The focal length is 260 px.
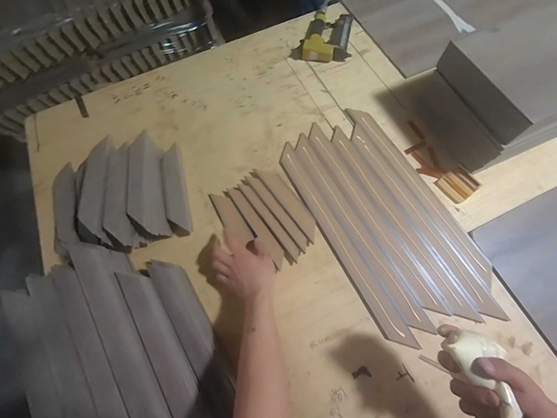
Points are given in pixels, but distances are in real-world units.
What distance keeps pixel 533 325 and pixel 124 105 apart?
1.112 m

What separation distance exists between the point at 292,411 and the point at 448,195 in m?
0.559

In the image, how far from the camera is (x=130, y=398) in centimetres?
43.0

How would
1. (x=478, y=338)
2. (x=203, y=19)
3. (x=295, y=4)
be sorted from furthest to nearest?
(x=203, y=19)
(x=295, y=4)
(x=478, y=338)

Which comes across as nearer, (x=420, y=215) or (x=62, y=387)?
(x=62, y=387)

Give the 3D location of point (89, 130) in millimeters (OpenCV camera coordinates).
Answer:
(-522, -219, 731)

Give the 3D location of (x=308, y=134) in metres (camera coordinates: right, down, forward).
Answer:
(0.081, -0.197, 0.667)

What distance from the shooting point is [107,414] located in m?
0.423

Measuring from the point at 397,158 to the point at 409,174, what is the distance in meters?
0.051

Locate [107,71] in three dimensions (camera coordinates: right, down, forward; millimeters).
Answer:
(-762, -618, 1172)

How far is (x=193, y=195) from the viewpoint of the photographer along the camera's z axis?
638 mm

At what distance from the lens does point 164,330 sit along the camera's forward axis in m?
0.466

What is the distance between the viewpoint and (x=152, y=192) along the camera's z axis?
572 mm

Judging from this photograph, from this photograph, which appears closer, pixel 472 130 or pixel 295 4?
pixel 472 130

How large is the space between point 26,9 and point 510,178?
187.4 centimetres

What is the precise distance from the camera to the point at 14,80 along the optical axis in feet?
3.344

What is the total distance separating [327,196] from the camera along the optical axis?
0.600 m

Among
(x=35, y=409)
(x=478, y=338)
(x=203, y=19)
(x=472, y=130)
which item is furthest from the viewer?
(x=203, y=19)

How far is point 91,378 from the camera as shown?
0.438m

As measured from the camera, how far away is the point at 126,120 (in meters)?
0.732

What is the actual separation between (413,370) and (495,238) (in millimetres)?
334

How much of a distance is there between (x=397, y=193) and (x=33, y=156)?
0.924 m

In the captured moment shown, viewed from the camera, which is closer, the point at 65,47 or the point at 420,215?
the point at 420,215
